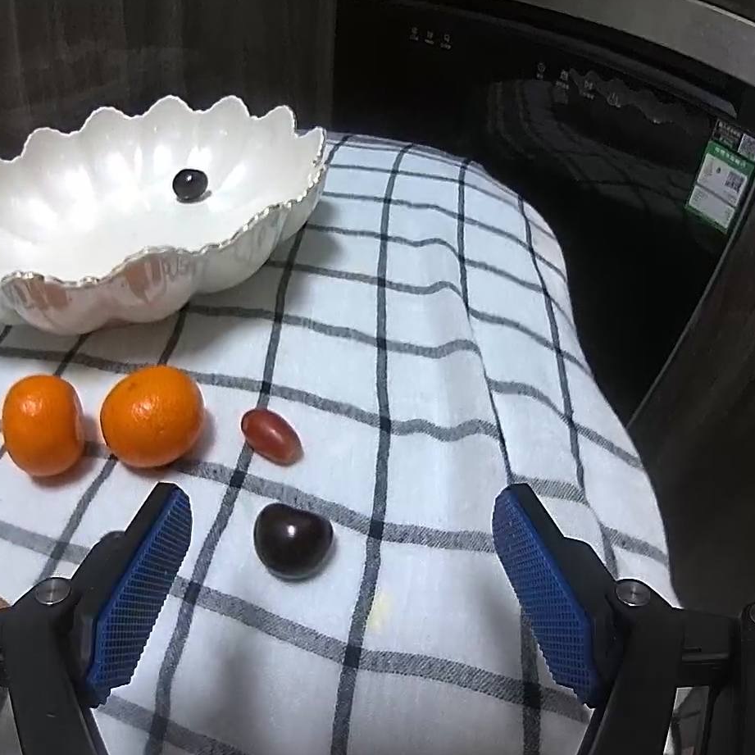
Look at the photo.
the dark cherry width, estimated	2.9 cm.
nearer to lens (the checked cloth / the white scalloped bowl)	The checked cloth.
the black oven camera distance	41.4 cm.
